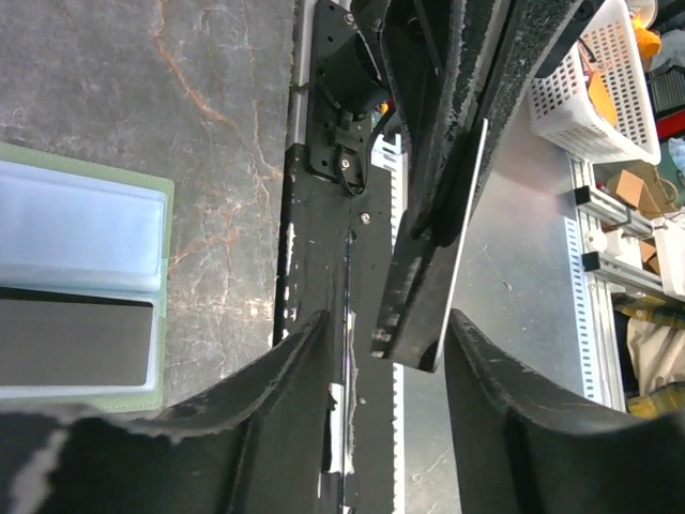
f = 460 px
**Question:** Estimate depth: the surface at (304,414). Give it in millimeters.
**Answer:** Roughly 95 mm.

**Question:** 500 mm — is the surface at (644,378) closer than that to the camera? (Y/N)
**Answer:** N

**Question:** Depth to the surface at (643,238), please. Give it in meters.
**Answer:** Maybe 0.820 m.

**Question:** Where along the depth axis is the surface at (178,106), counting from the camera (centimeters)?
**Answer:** Its depth is about 37.1 cm.

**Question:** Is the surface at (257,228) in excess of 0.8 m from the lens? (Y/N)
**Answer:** N

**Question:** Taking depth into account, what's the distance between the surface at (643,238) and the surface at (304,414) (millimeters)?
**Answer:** Around 931 mm, point to point.

